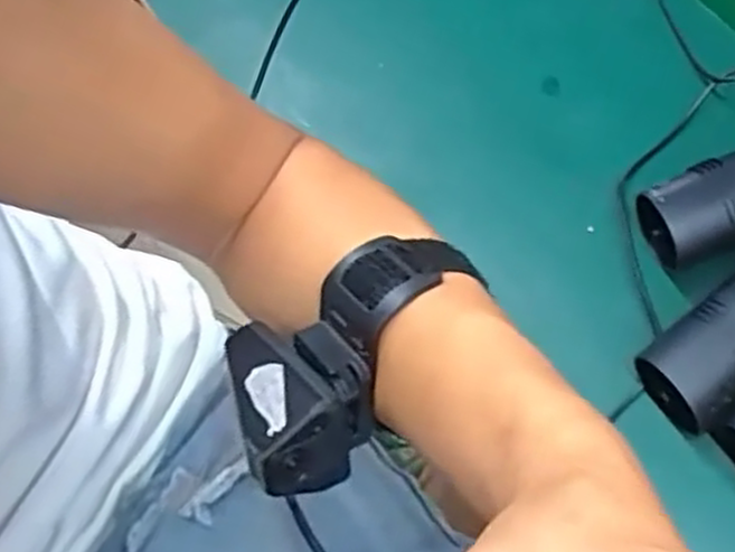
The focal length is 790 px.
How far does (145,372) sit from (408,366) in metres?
0.196

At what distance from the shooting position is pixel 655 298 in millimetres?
478

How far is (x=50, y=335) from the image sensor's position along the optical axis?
1.305ft

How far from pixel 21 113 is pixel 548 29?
42.7 cm

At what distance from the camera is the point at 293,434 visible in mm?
270

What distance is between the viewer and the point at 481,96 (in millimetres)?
572

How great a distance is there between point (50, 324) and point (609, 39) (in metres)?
0.408

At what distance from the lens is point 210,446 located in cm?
42.4

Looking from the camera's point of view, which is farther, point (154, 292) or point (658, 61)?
point (658, 61)

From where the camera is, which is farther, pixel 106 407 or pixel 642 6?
pixel 642 6

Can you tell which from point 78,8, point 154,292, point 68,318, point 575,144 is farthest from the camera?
point 575,144

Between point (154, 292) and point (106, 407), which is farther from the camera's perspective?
point (154, 292)

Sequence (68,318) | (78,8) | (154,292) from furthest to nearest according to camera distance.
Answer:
(154,292)
(68,318)
(78,8)

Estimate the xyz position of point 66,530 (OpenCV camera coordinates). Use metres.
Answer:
(-0.118, 0.101, 0.400)

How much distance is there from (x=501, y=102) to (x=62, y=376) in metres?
0.326

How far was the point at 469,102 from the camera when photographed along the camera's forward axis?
22.54 inches

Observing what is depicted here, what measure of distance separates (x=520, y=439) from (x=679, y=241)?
282mm

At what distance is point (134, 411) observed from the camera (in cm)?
42.3

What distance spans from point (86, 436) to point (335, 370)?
0.159 meters

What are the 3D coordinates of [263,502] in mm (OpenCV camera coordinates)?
(-39, 97, 398)

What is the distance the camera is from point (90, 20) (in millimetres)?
258

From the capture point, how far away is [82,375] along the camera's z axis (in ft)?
1.340

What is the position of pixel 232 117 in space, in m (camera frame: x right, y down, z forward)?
(-0.048, -0.063, 0.319)
